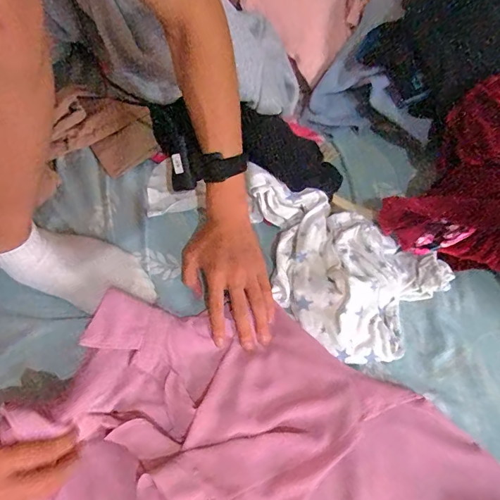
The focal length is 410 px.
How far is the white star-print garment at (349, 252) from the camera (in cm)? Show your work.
Endpoints: (247, 174), (450, 286)
True size: about 31.6 cm
Apparent size = sqrt((450 - 247)^2 + (286 - 174)^2) = 232 px
Distance = focal length * true size / apparent size = 410 * 31.6 / 232 = 55.8 cm
